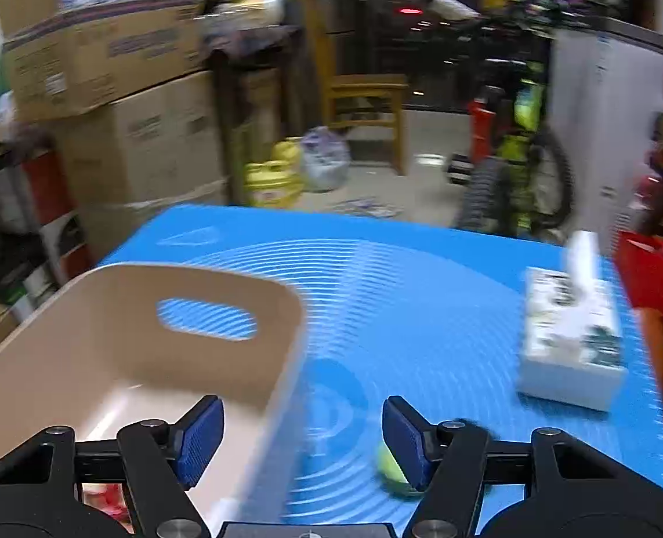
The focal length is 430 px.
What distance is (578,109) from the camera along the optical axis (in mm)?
1301

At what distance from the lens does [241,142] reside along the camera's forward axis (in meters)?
1.431

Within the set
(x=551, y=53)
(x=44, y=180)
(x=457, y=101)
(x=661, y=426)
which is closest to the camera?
(x=661, y=426)

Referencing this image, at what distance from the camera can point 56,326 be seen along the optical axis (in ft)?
0.921

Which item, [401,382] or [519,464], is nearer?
[519,464]

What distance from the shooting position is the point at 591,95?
3.819ft

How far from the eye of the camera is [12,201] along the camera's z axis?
0.932 m

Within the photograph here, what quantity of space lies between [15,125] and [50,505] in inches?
47.32

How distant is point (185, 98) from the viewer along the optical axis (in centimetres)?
105.2

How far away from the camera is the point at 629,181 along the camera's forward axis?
1145mm

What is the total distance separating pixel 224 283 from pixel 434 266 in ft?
0.952

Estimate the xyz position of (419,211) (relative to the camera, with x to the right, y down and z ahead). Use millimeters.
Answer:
(341, -226, 1654)

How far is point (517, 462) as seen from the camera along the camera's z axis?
81mm

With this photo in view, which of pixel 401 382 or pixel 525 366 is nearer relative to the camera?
pixel 525 366

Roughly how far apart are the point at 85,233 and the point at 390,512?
3.712 ft

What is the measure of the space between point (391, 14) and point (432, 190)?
169.0 centimetres

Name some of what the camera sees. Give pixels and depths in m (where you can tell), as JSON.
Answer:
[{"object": "tissue box", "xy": [570, 340], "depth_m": 0.295}, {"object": "green ball", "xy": [390, 470]}]

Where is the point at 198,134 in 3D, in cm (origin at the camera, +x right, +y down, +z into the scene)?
(-36.6, -38.4, 113.9)
